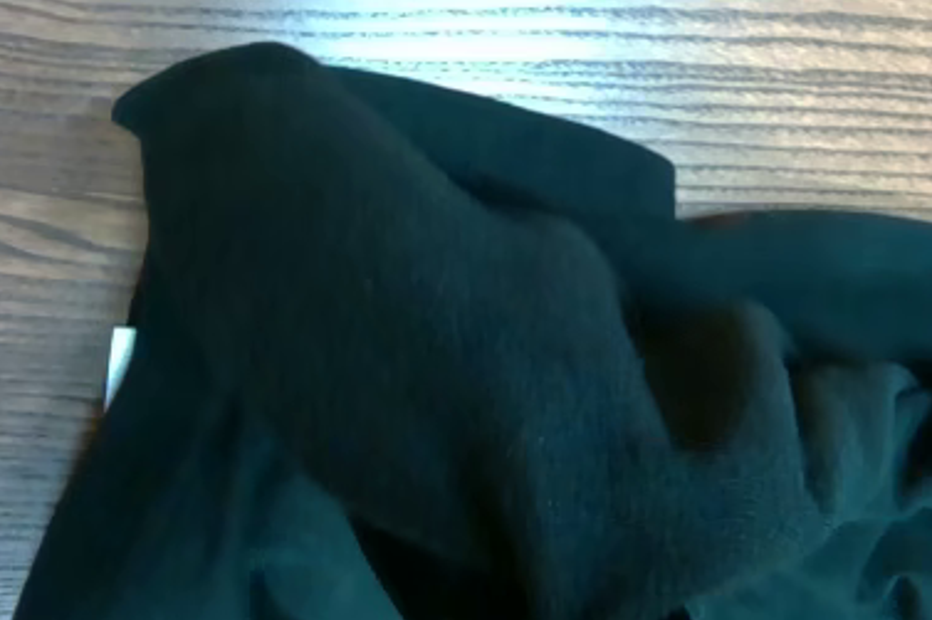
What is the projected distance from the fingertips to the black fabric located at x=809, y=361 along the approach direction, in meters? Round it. about 0.19 m
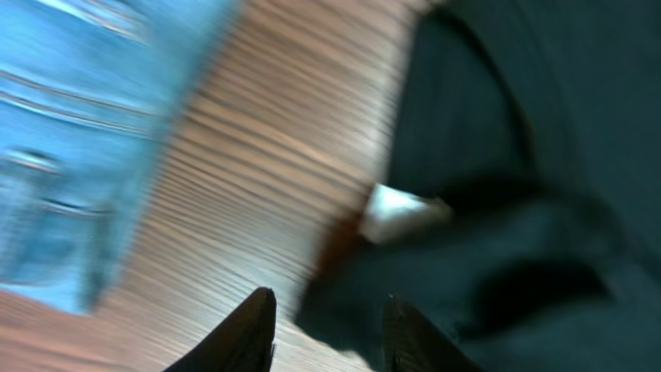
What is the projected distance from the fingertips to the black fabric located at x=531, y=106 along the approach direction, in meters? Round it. about 0.08 m
